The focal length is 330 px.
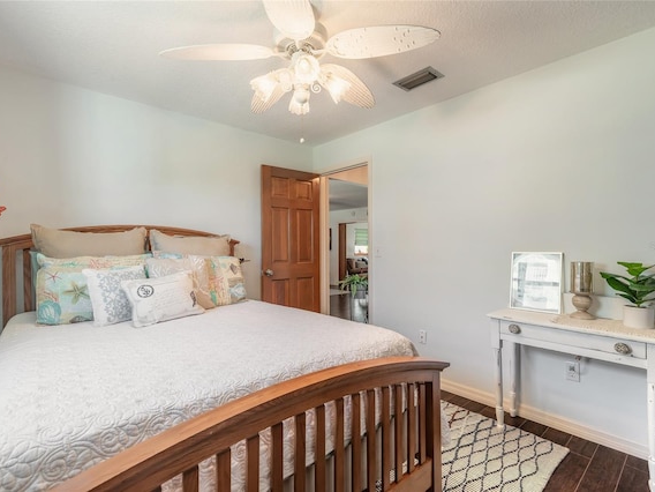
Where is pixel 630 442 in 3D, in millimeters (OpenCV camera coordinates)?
(1769, 1150, 1948)

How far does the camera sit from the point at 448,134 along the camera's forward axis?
9.09 ft

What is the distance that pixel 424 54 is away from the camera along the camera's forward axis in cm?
209

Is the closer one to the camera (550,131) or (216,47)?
(216,47)

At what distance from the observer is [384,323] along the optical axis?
3245mm

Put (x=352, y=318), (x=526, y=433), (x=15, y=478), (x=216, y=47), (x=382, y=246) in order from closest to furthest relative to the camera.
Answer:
1. (x=15, y=478)
2. (x=216, y=47)
3. (x=526, y=433)
4. (x=382, y=246)
5. (x=352, y=318)

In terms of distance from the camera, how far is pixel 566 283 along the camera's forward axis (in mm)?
2176

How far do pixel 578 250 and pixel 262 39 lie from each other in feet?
7.72

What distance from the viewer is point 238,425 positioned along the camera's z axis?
2.68 ft

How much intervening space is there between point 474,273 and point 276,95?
76.9 inches

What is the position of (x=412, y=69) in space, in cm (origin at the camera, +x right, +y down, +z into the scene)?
(58, -121, 227)

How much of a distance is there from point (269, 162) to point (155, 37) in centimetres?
183

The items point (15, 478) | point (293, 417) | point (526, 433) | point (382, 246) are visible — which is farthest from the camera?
point (382, 246)

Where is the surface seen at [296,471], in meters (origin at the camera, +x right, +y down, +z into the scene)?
(-0.09, 0.68, 0.98)

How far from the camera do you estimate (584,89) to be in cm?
210

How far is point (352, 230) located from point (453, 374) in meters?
7.84

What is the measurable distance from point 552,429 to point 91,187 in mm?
3715

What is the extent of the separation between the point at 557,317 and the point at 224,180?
2952 mm

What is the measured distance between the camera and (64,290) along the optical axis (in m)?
1.83

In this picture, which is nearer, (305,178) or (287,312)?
(287,312)

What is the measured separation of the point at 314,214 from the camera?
3.86 meters

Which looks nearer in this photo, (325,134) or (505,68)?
(505,68)

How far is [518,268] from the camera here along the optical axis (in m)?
2.36
